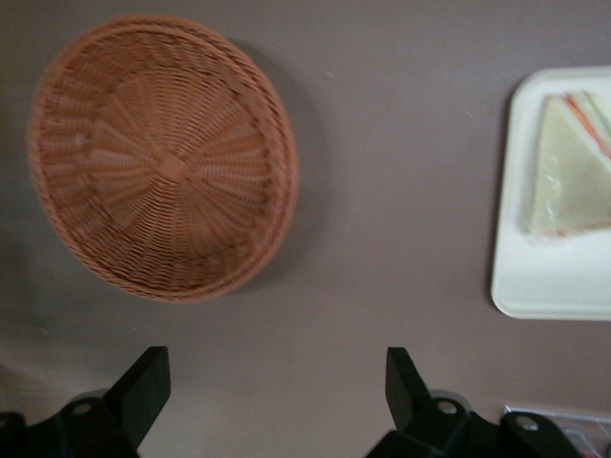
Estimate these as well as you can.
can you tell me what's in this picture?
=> a round woven basket and a white tray holding a wrapped sandwich sit on a grayish surface, with black gripper parts showing along the bottom edge.
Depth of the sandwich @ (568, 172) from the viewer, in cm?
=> About 38.8 centimetres.
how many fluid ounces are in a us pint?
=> there are 16 us fluid ounces in a us pint.
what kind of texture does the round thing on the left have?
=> it has a woven wicker texture that fans out from the center.
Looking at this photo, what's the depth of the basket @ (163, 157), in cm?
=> About 42.2 centimetres.
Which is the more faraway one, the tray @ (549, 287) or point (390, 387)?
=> The tray @ (549, 287).
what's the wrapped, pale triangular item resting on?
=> on the white tray
